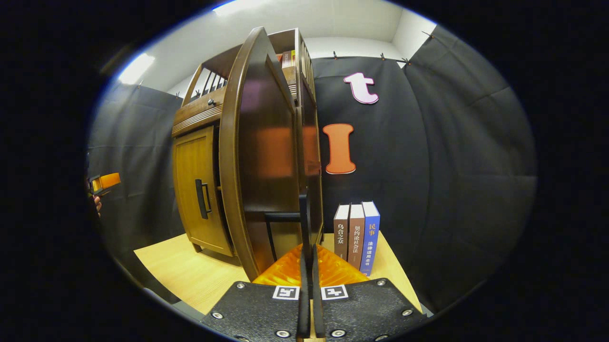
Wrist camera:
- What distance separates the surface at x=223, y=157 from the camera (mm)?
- about 104 mm
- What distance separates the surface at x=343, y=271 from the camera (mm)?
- about 82 mm
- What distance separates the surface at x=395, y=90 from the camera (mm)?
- about 736 mm
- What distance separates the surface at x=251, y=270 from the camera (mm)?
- about 107 mm
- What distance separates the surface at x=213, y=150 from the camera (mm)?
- about 433 mm
